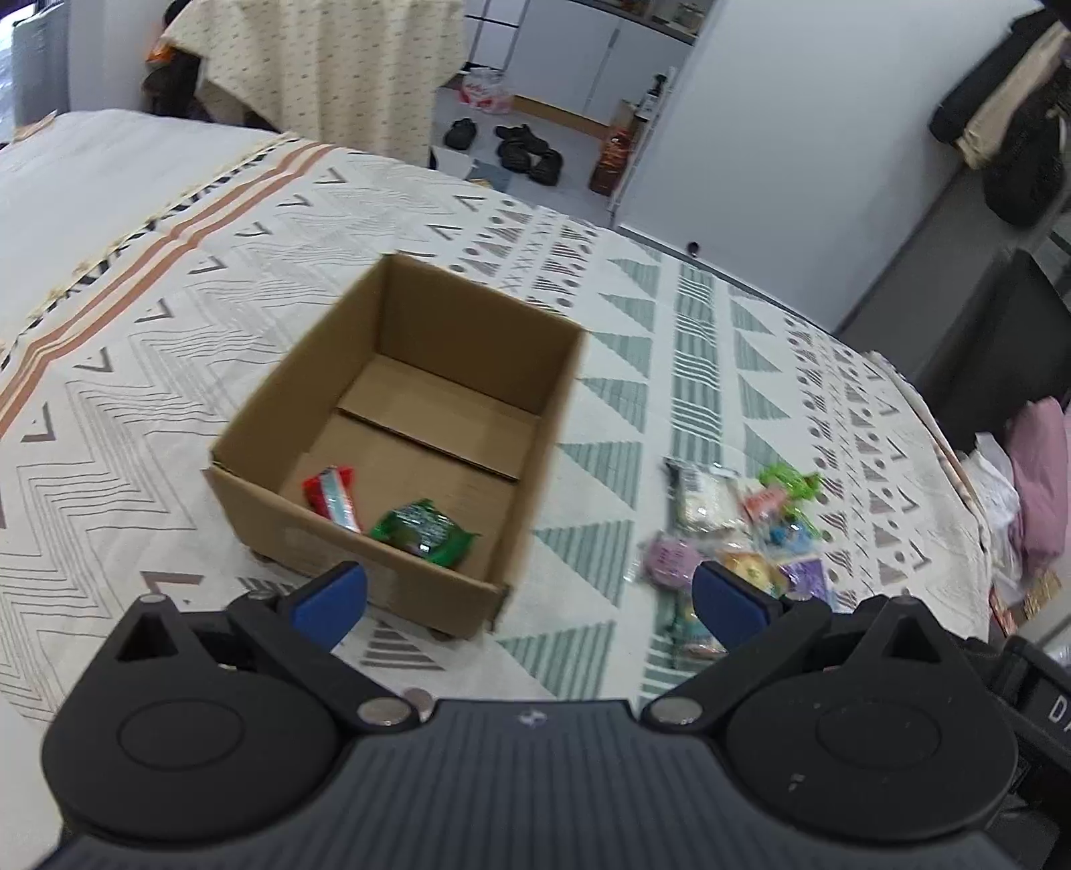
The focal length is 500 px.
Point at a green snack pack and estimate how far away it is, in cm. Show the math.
Position in the image: (422, 529)
Edges: (387, 512), (470, 550)
Size in pixels = sqrt((470 - 387)^2 + (550 - 512)^2) = 91 px
Physical size ≈ 5.1 cm
Distance from the camera = focal length * physical size / size in pixels = 500 * 5.1 / 91 = 28.0 cm
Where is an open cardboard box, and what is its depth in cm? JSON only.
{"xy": [429, 348], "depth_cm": 36.6}
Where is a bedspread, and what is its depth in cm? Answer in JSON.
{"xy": [134, 401], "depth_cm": 29.3}
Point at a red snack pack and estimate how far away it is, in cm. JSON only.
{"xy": [332, 499], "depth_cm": 27.8}
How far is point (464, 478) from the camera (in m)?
0.339
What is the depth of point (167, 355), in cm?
33.0
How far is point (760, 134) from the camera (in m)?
1.175
